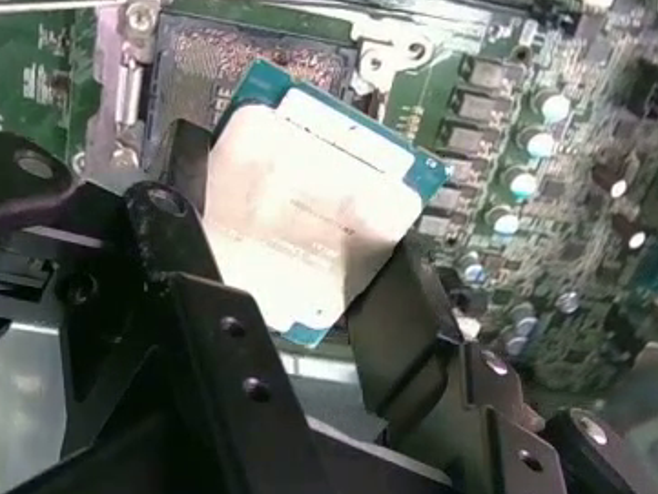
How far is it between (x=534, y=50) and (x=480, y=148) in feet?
0.111

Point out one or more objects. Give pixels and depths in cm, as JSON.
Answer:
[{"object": "cpu", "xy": [310, 212], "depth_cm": 14.7}]

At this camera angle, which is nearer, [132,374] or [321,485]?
[321,485]

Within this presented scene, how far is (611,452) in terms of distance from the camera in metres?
0.116

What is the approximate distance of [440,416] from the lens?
0.116 metres

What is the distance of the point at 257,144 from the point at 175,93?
3.50 inches

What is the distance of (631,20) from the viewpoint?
0.225m

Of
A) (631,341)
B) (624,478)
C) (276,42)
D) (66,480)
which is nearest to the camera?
(66,480)

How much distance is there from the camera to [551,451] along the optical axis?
105mm

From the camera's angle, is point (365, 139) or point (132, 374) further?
point (365, 139)

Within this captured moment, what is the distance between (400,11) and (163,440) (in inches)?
6.71

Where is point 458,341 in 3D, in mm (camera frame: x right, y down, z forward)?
(23, 17, 132)

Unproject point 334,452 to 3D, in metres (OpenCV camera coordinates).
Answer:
(0.001, 0.025, 0.089)

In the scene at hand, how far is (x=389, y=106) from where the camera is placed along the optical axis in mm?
231

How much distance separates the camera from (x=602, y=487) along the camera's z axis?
0.110 metres

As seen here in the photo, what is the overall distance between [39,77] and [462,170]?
0.136 meters

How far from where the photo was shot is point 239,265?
150mm

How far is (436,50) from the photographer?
223 mm
